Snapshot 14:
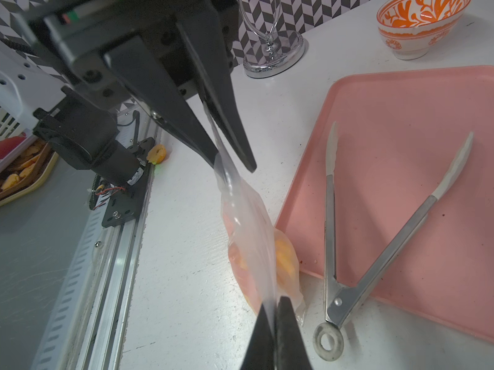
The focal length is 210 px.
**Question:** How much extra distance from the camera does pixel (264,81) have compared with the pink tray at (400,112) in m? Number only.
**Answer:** 0.191

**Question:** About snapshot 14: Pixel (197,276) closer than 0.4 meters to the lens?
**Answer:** Yes

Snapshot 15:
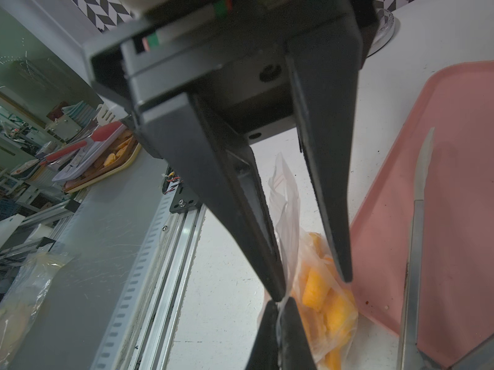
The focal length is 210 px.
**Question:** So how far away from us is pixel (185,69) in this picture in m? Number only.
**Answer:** 0.071

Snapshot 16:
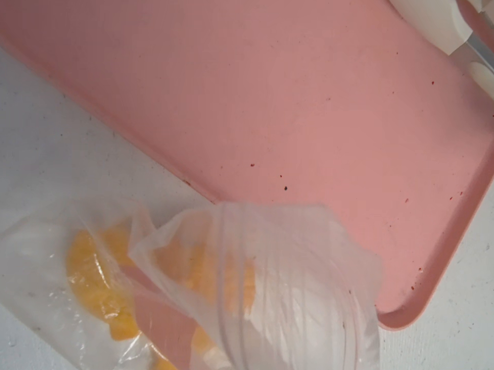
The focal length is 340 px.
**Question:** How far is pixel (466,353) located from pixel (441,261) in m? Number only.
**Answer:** 0.122

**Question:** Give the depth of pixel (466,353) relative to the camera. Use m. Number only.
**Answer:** 0.302

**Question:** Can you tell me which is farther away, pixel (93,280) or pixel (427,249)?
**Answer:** pixel (427,249)

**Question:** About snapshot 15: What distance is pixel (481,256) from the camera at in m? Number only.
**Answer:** 0.142

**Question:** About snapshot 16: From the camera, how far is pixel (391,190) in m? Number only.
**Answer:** 0.239

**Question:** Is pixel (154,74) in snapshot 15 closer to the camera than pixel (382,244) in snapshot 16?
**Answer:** Yes

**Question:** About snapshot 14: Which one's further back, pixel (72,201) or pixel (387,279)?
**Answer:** pixel (72,201)

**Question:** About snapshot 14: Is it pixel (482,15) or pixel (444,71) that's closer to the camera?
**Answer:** pixel (444,71)

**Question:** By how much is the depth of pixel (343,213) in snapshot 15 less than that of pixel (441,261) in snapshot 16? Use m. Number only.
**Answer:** 0.180

